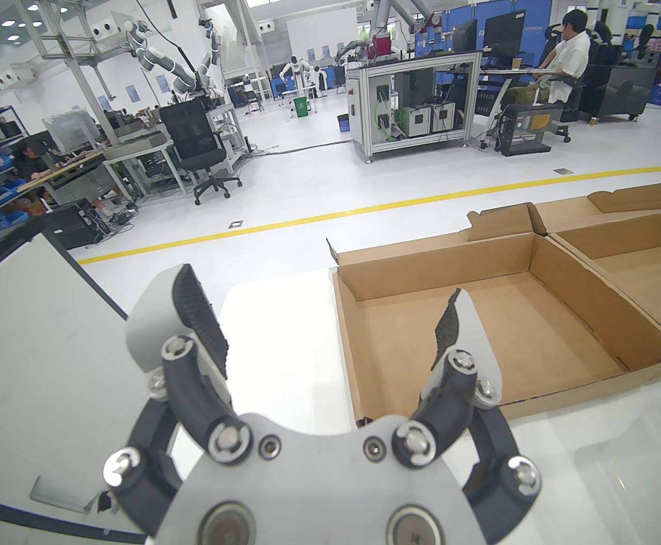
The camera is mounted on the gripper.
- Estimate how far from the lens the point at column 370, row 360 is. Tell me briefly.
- The point at column 370, row 360 sits about 0.32 meters away.
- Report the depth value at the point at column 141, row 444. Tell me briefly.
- Close to 0.07 meters.
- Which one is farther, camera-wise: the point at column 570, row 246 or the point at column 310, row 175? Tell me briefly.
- That's the point at column 310, row 175.
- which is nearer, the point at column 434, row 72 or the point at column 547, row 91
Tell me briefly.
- The point at column 547, row 91 is nearer the lens.
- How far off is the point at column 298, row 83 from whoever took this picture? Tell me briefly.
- Maybe 5.70 meters.
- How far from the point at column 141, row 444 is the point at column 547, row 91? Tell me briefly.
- Roughly 3.98 meters.
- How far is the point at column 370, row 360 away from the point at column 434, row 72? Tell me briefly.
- Around 4.04 meters, point to point.
